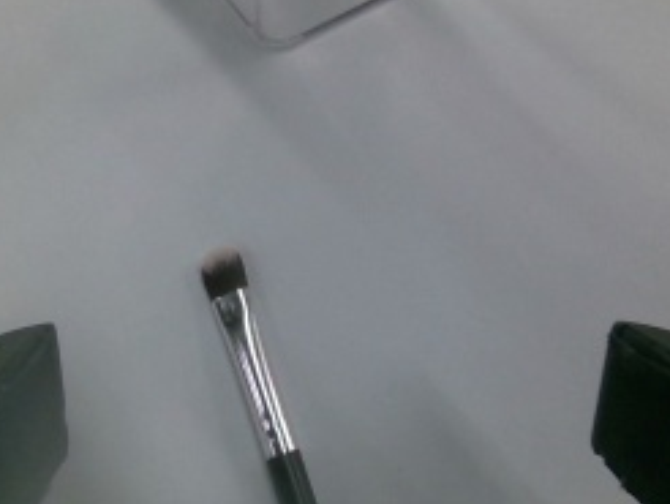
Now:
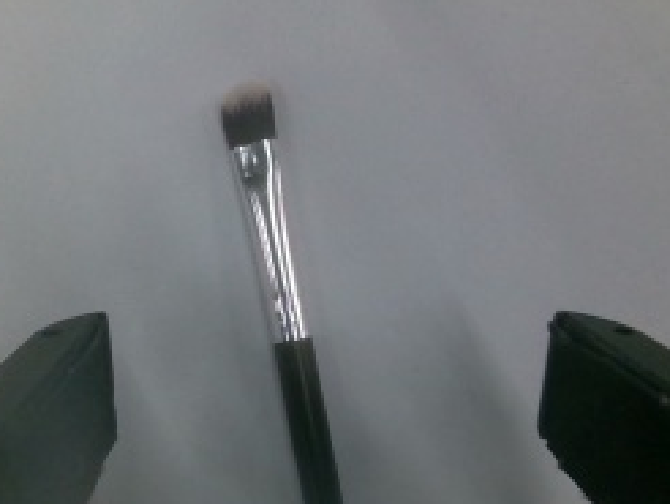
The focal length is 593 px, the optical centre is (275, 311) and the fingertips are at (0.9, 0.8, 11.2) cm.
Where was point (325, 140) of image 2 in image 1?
[289, 284]
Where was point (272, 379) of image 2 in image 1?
[266, 487]
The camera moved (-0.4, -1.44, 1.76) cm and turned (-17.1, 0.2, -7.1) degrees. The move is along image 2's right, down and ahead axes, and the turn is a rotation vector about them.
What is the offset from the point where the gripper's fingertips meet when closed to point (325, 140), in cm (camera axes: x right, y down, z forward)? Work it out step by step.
In image 1: (289, 284)
Lens distortion: small
Corrected for the turn = (289, 284) rotated by (17.1, -0.2, 7.1) degrees = (303, 101)
Parallax in y = 101 - 140 = -39 px
Pixels from centre = 101 - 311 = -210 px
Depth = (focal length * move down - pixels from centre * move ahead) / parallax = (593 * (-1.44) - (-210) * 1.76) / (-39) = (-853.92 - (-369.6)) / (-39) = -484.32 / (-39) = 12.4 cm
Right of the camera = (x - centre x) * depth / focal length = (325 - 275) * 12.4 / 593 = 1.0 cm
Down from the camera = (y - centre y) * depth / focal length = (140 - 311) * 12.4 / 593 = -3.6 cm
From the fingertips = (right, down, depth) - fingertips = (1.0, -3.6, 12.4) - (0.9, 0.8, 11.2) = (0.1, -4.4, 1.2) cm
Would the fingertips close on that exact spot? no
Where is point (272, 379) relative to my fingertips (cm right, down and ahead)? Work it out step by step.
In image 1: (266, 487)
Lens distortion: small
Corrected for the turn = (266, 487) rotated by (17.1, -0.2, 7.1) degrees = (254, 303)
Parallax in y = 303 - 379 = -76 px
Pixels from centre = 303 - 311 = -8 px
Depth = (focal length * move down - pixels from centre * move ahead) / parallax = (593 * (-1.44) - (-8) * 1.76) / (-76) = (-853.92 - (-14.08)) / (-76) = -839.84 / (-76) = 11.1 cm
Right of the camera = (x - centre x) * depth / focal length = (272 - 275) * 11.1 / 593 = -0.1 cm
Down from the camera = (y - centre y) * depth / focal length = (379 - 311) * 11.1 / 593 = 1.3 cm
From the fingertips = (right, down, depth) - fingertips = (-0.1, 1.3, 11.1) - (0.9, 0.8, 11.2) = (-1.0, 0.5, -0.1) cm
Would the fingertips close on that exact spot? yes
